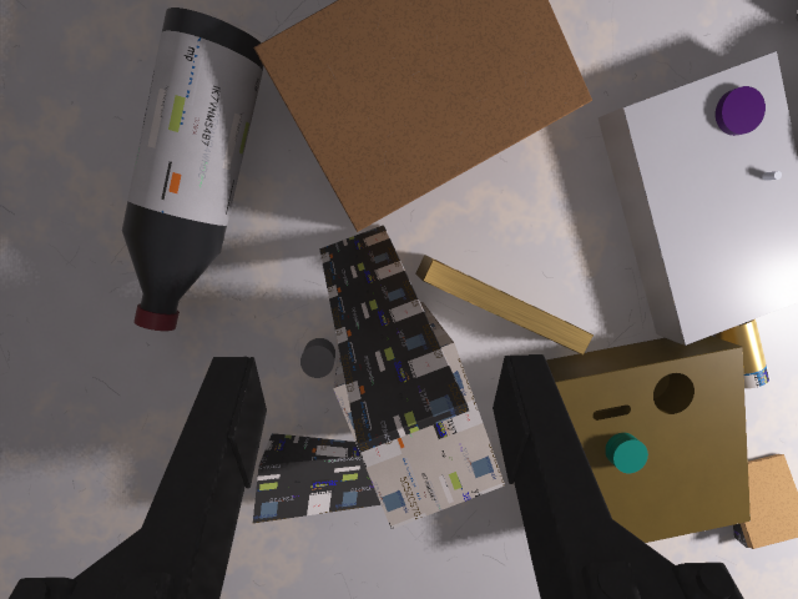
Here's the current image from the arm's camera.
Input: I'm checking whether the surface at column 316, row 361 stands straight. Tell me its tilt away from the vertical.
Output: approximately 90 deg
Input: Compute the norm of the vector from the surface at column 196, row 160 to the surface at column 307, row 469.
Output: approximately 25.3 centimetres
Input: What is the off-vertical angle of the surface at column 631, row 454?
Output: approximately 90 deg
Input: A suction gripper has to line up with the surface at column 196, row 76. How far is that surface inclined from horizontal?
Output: approximately 6 deg
